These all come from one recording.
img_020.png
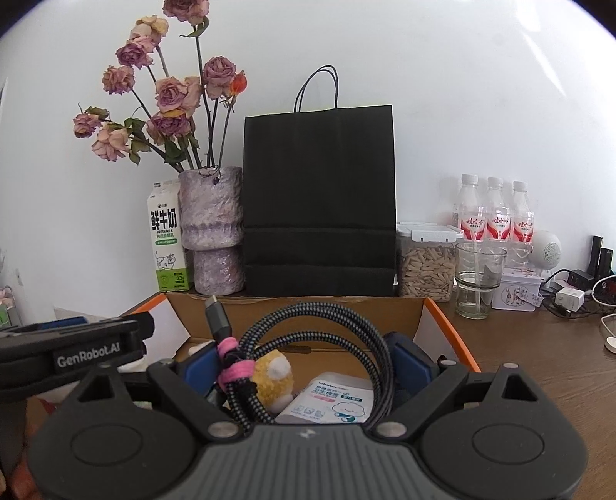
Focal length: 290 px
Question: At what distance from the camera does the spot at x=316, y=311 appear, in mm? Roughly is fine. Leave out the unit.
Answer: 145

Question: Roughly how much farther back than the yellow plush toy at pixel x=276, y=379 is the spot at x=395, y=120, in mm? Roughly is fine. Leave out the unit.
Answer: 262

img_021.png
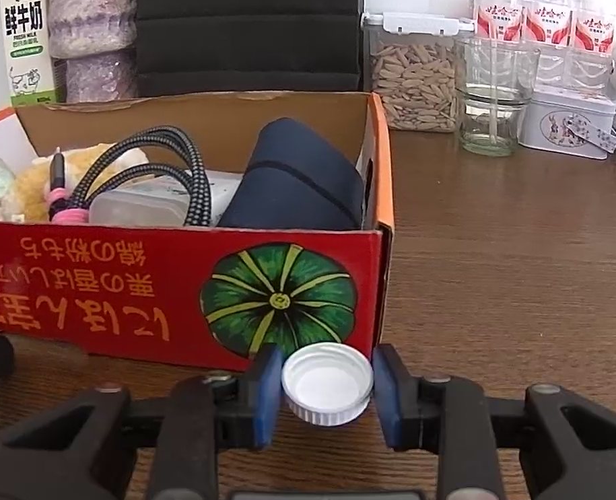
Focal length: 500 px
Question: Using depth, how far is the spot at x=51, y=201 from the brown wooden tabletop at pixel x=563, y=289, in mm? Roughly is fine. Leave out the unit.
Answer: 282

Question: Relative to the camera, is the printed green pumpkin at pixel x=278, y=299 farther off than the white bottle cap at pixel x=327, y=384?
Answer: yes

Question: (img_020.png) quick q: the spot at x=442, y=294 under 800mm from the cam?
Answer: yes

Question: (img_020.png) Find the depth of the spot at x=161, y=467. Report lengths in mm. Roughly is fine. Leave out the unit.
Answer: 40

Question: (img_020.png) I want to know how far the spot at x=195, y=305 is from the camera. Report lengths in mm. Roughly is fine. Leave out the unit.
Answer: 349

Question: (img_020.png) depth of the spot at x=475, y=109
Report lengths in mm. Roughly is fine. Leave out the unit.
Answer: 439

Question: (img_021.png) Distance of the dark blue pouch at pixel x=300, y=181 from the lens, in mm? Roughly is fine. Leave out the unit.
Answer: 243

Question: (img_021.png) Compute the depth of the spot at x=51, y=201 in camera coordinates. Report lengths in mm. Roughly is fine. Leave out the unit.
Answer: 230

